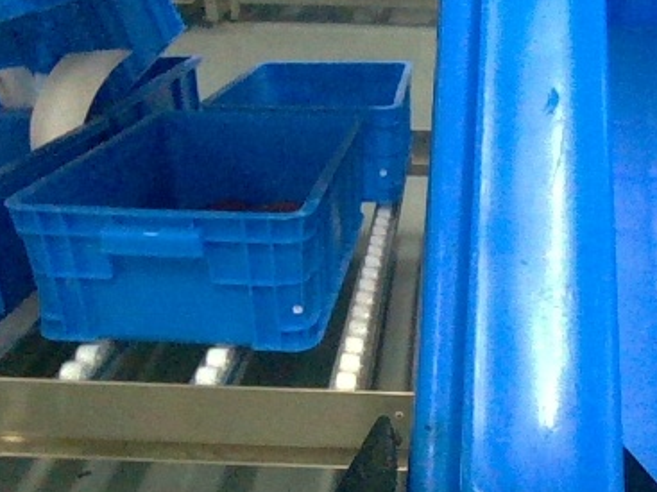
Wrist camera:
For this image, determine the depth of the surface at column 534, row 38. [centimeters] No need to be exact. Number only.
9

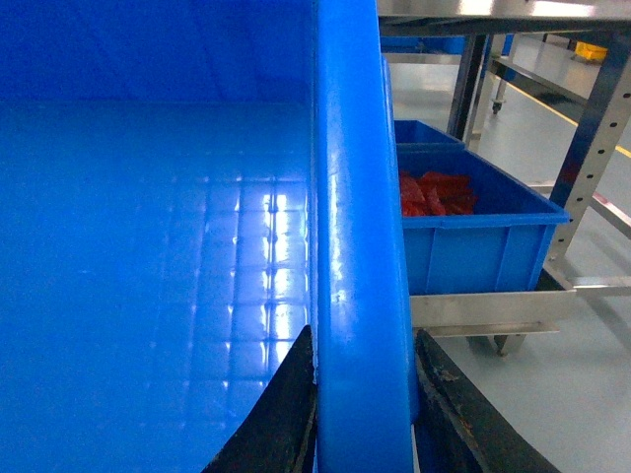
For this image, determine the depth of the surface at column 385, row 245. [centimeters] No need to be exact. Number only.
8

